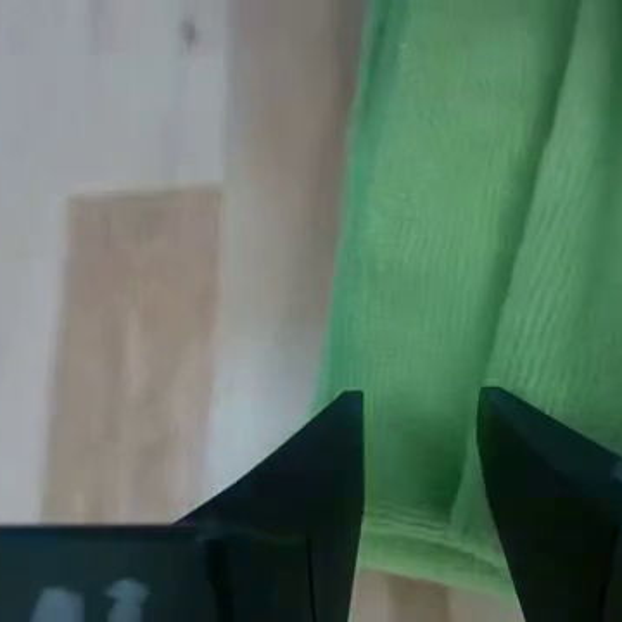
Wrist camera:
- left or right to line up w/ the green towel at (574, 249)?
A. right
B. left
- A
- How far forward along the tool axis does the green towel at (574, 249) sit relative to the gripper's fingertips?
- 1.3 centimetres
